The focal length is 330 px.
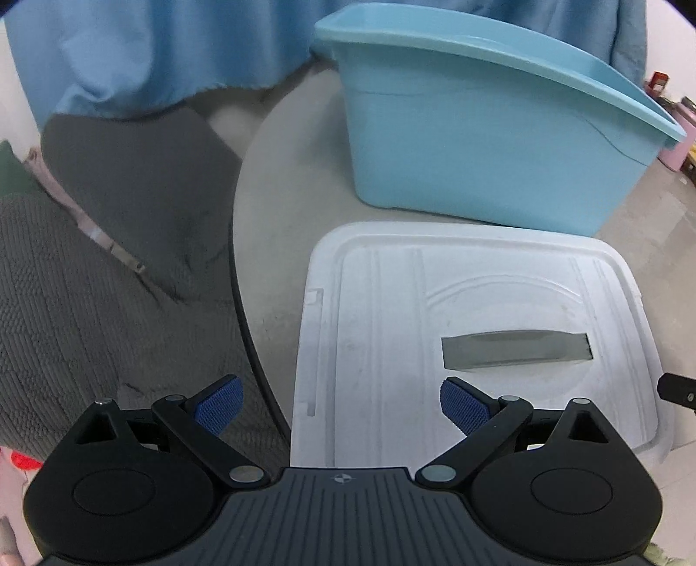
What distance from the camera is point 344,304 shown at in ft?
0.89

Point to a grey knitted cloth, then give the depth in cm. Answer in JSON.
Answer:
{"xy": [87, 283], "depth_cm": 47.5}

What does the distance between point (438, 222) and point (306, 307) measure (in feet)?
0.53

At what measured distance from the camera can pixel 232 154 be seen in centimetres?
84.3

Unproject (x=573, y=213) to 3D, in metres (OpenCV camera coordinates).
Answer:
(0.236, -0.087, 0.267)

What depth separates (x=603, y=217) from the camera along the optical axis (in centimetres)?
25.9

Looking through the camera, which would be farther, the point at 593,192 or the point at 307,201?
the point at 307,201

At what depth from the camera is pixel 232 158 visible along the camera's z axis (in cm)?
83.9

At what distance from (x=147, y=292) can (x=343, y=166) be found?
49.9 centimetres

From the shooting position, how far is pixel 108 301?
1.707ft

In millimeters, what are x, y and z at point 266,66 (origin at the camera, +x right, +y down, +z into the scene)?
(-182, -537, 597)

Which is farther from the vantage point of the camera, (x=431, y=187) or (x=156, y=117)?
(x=156, y=117)

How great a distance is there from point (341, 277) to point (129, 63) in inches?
26.41

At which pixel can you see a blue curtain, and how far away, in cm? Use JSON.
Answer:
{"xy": [152, 52], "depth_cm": 45.5}

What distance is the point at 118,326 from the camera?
1.771 feet

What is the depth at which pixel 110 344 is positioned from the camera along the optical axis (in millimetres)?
521

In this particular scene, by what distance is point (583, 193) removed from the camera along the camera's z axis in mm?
240

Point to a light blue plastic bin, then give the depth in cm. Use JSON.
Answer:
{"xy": [492, 144], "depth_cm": 22.6}

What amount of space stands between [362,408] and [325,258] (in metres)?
0.14

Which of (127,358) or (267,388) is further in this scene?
(127,358)

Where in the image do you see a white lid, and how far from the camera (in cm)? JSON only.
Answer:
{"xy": [479, 331], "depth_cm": 25.8}
